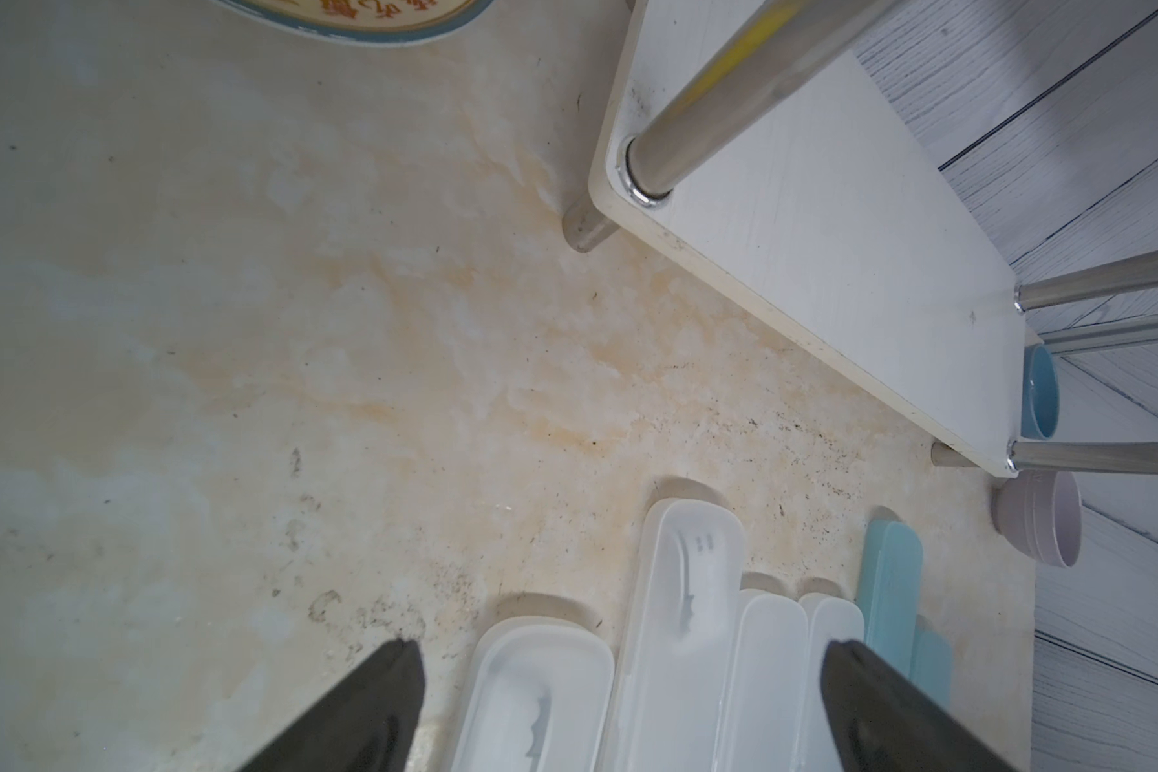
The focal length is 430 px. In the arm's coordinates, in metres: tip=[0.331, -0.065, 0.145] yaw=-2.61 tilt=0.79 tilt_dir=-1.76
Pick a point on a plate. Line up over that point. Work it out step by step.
Plate: pixel (342, 19)
Spot straight below the gripper: (455, 546)
Gap right in the image ≈ -0.056 m
Gap up in the image ≈ 0.207 m
Image right, in the arm's axes = (cos(yaw), sin(yaw)) = (cos(-2.61), sin(-2.61)) = (-0.862, -0.507)
Image up, in the arm's axes = (-sin(yaw), cos(yaw)) = (0.507, -0.862)
Move = gap right × image right + gap up × image up = -0.056 × (-0.862, -0.507) + 0.207 × (0.507, -0.862) = (0.153, -0.150) m
New position = tip + move = (0.331, -0.065) + (0.153, -0.150) = (0.484, -0.215) m
Length of the move = √(0.153² + (-0.150)²) = 0.214 m
Lined up already (within 0.02 m)? 0.214 ≥ 0.02, so no
